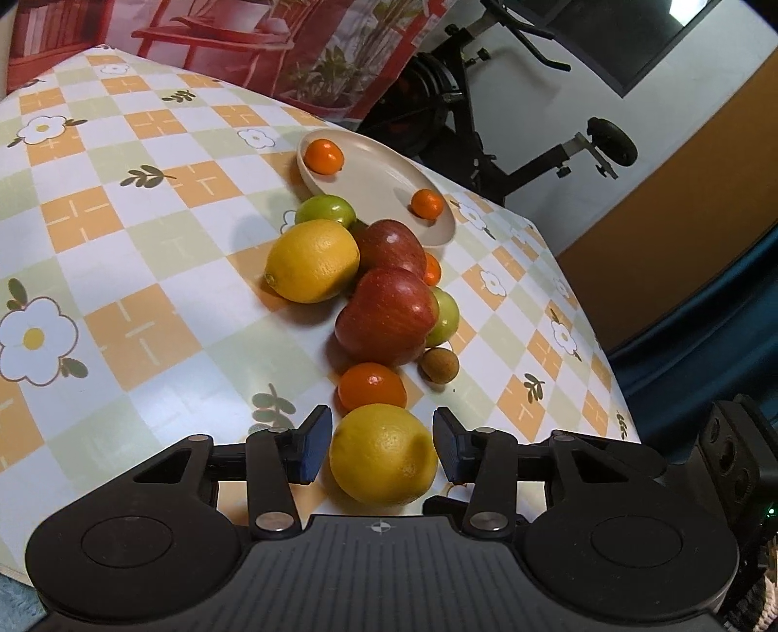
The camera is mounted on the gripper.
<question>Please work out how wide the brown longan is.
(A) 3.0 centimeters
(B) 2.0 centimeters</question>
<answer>A</answer>
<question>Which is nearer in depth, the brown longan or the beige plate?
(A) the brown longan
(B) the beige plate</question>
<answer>A</answer>
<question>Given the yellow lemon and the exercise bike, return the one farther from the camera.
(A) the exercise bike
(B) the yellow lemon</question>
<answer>A</answer>
